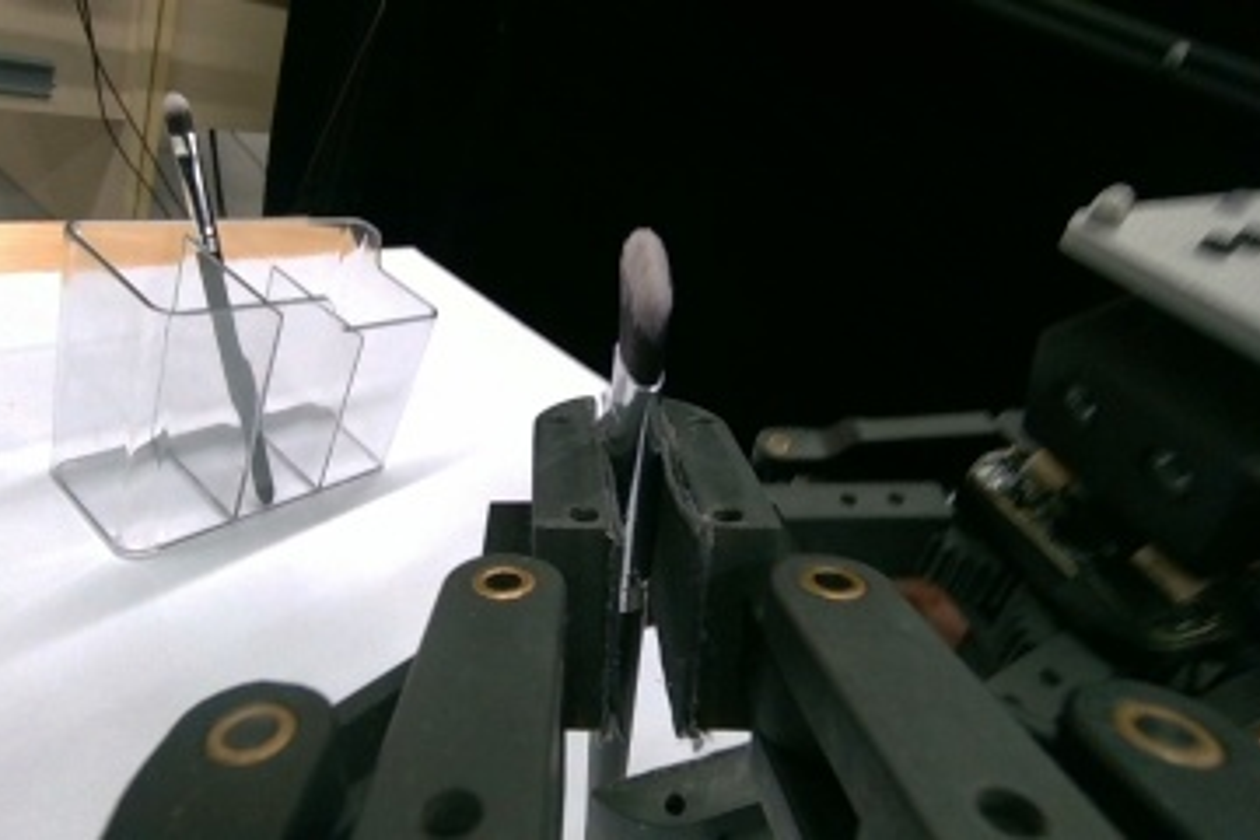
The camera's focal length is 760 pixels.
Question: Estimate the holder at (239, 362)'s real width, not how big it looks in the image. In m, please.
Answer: approximately 0.13 m

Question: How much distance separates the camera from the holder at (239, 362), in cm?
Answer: approximately 25 cm

